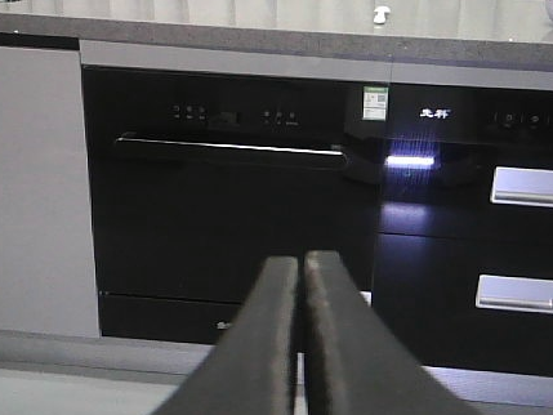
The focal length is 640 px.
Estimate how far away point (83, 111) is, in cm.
124.0
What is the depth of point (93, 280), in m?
1.368
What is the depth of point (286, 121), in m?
1.218
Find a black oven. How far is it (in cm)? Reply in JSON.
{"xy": [222, 173], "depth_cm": 125.7}
